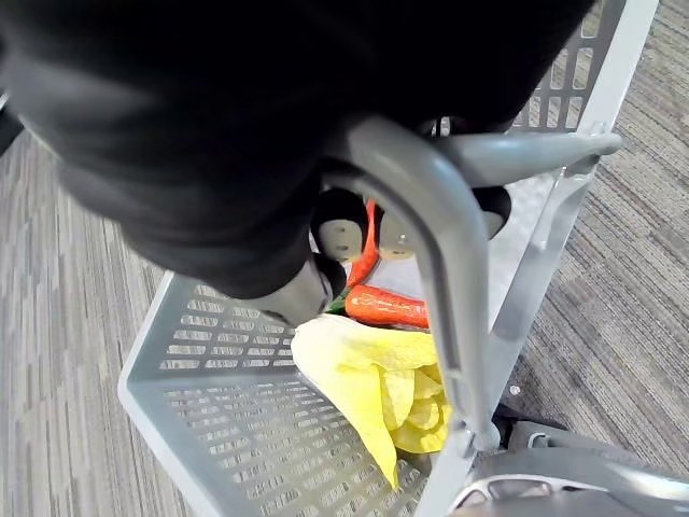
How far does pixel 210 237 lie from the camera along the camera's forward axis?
0.06 m

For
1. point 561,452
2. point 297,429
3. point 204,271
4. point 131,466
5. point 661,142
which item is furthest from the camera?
point 131,466

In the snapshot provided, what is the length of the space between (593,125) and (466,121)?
140 millimetres

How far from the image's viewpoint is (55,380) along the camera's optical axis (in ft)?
2.77

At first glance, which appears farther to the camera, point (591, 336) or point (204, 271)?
point (591, 336)

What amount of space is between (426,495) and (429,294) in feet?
0.43

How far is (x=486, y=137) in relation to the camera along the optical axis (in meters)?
0.07

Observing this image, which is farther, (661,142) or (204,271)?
(661,142)

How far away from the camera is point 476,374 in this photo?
0.09 meters

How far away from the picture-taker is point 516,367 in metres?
0.42

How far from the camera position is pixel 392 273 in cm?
46.1

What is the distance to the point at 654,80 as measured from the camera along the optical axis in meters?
0.45

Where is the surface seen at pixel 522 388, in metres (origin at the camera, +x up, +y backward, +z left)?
(-0.147, -0.407, -0.231)

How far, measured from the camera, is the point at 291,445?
28.2cm

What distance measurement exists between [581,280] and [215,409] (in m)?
0.45

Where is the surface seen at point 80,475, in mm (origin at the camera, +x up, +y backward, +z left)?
(-460, -721, 577)

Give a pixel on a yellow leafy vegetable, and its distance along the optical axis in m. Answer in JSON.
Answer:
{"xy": [376, 388], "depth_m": 0.307}

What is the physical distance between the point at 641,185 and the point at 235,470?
56.3 cm
